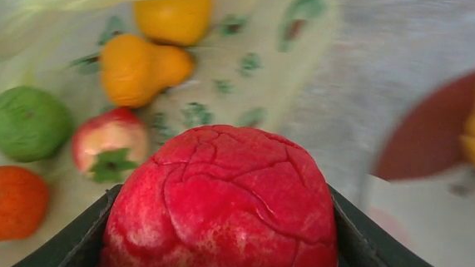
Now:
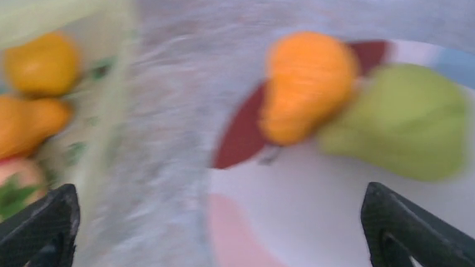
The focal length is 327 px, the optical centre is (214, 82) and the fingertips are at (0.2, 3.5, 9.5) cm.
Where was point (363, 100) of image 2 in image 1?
out of view
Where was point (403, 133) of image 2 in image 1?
out of view
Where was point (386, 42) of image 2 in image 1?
out of view
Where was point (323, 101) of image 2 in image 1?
out of view
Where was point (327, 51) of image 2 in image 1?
out of view
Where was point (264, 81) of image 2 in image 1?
[456, 81]
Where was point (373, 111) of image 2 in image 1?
out of view
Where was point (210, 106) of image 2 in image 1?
[368, 95]
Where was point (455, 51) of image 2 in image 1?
out of view
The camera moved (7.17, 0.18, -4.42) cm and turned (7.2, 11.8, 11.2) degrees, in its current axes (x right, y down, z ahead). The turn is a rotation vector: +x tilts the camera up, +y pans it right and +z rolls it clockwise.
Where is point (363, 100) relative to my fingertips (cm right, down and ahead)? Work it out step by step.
In image 1: out of view, so can't triangulate
Depth by eye ≈ 20.4 cm
Right of the camera = (x − centre x) × depth / focal length = (363 − 214) × 20.4 / 327 = 9.3 cm
Down from the camera = (y − centre y) × depth / focal length = (100 − 82) × 20.4 / 327 = 1.1 cm
Offset = (right, down, depth) − fingertips = (9.3, 1.1, 20.4) − (0.2, 3.5, 9.5) = (9.1, -2.4, 10.9) cm
Between the fingers? no
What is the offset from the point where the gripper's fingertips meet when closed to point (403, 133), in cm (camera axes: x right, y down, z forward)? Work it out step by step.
In image 1: out of view, so can't triangulate
Depth by eye ≈ 17.5 cm
Right of the camera = (x − centre x) × depth / focal length = (403 − 214) × 17.5 / 327 = 10.1 cm
Down from the camera = (y − centre y) × depth / focal length = (133 − 82) × 17.5 / 327 = 2.7 cm
Offset = (right, down, depth) − fingertips = (10.1, 2.7, 17.5) − (0.2, 3.5, 9.5) = (9.9, -0.8, 8.0) cm
Between the fingers? no
